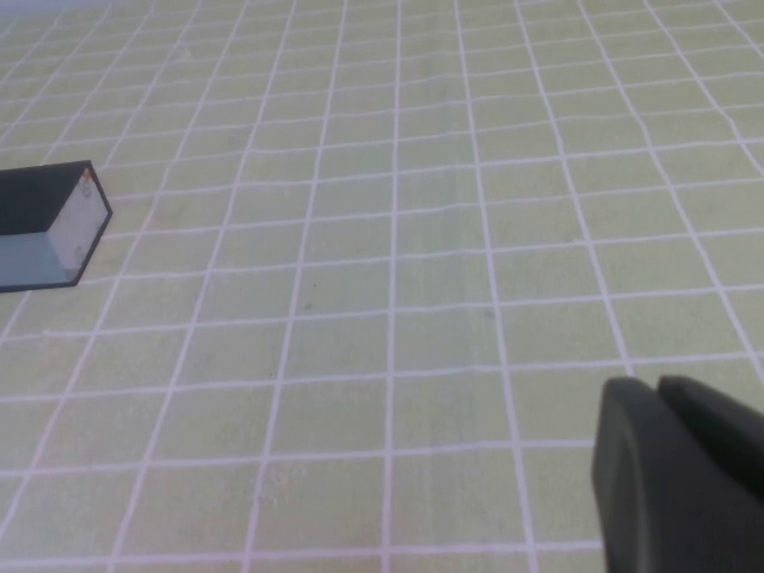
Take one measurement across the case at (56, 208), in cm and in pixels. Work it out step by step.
Physical span: about 7.3 cm
Edges: (56, 164), (56, 287)
Span in pixels = 287 - 164 = 123 px
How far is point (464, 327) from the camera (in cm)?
32.8
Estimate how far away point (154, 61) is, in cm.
62.9
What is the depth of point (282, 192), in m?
0.437
